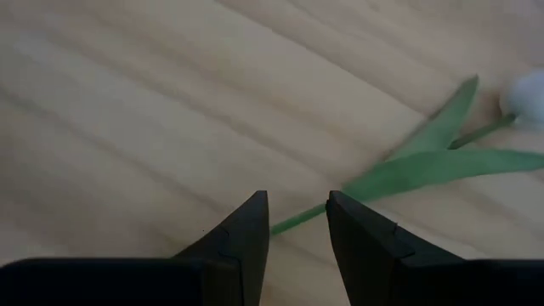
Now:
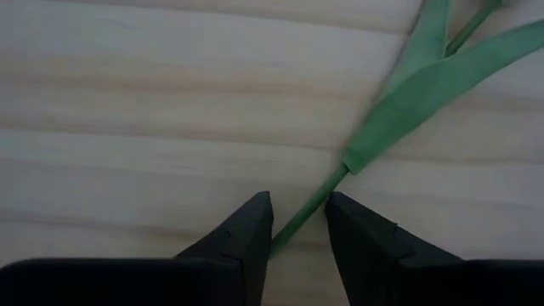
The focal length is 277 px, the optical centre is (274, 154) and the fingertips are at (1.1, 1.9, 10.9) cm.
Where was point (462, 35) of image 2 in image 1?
[468, 138]
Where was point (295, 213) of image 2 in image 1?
[293, 215]
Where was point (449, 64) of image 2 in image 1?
[448, 156]
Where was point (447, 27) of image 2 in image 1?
[459, 128]
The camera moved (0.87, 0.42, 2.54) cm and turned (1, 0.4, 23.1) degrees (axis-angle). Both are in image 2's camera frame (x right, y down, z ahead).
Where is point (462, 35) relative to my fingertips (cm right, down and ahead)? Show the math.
In image 1: (468, 138)
Lens distortion: small
With the camera's turn undone = (468, 138) rotated by (-1, -0.4, -23.1) degrees = (444, 69)
Shift in y = 69 - 35 = 34 px
Pixels from centre = 69 - 154 = -85 px
Depth = (focal length · move down - pixels from centre · move ahead) / shift = (277 · 0.42 - (-85) · 2.54) / 34 = (116.34 - (-215.9)) / 34 = 332.24 / 34 = 9.8 cm
Right of the camera = (x - centre x) · depth / focal length = (462 - 274) · 9.8 / 277 = 6.7 cm
Down from the camera = (y - centre y) · depth / focal length = (35 - 154) · 9.8 / 277 = -4.2 cm
Offset = (right, down, depth) - fingertips = (6.7, -4.2, 9.8) - (1.1, 1.9, 10.9) = (5.6, -6.1, -1.1) cm
Would closing now pinch that exact spot? no
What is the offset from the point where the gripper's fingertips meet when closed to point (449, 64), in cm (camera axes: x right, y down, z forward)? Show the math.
In image 1: (448, 156)
Lens distortion: small
With the camera's turn undone = (448, 156) rotated by (-1, -0.4, -23.1) degrees = (433, 93)
Shift in y = 93 - 64 = 29 px
Pixels from centre = 93 - 154 = -61 px
Depth = (focal length · move down - pixels from centre · move ahead) / shift = (277 · 0.42 - (-61) · 2.54) / 29 = (116.34 - (-154.94)) / 29 = 271.28 / 29 = 9.4 cm
Right of the camera = (x - centre x) · depth / focal length = (449 - 274) · 9.4 / 277 = 5.9 cm
Down from the camera = (y - centre y) · depth / focal length = (64 - 154) · 9.4 / 277 = -3.1 cm
Offset = (right, down, depth) - fingertips = (5.9, -3.1, 9.4) - (1.1, 1.9, 10.9) = (4.8, -5.0, -1.5) cm
Would closing now pinch that exact spot? no
